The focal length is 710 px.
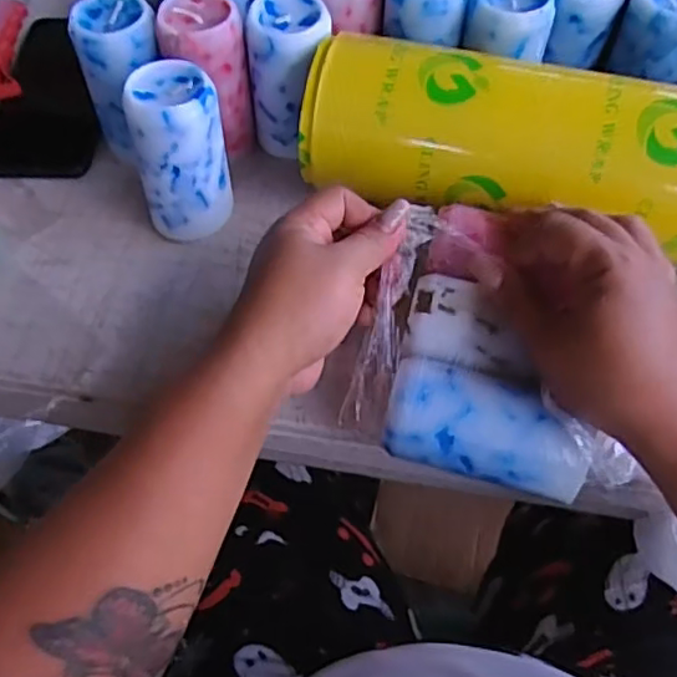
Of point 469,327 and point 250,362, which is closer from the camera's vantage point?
point 250,362

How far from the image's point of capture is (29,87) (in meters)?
0.510

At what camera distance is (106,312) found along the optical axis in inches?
16.54

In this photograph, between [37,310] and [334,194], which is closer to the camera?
[334,194]

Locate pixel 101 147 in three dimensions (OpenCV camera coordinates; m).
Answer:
(-0.163, -0.131, 0.488)

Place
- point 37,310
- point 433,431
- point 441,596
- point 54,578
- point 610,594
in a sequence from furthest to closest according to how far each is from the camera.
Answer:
1. point 441,596
2. point 610,594
3. point 37,310
4. point 433,431
5. point 54,578

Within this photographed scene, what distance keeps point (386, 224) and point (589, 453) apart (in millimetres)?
145

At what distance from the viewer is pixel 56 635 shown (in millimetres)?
280

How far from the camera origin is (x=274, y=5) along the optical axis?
1.415 ft

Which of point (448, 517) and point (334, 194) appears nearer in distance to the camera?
point (334, 194)

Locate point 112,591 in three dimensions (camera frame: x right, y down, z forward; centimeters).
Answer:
(-9.3, 10.4, 28.8)

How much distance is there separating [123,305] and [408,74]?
0.210 m

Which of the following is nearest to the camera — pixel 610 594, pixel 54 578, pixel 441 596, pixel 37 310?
pixel 54 578

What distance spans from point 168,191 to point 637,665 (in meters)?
0.396

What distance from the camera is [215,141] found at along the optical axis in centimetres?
40.8

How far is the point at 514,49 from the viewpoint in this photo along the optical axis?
0.428m

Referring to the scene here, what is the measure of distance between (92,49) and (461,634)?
1.502 ft

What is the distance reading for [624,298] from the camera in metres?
0.301

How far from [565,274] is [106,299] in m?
0.262

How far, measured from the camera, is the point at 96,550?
0.290m

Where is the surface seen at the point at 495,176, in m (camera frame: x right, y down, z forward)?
(0.086, -0.089, 0.396)

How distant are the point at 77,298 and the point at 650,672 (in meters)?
0.408

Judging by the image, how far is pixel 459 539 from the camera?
86.3 centimetres
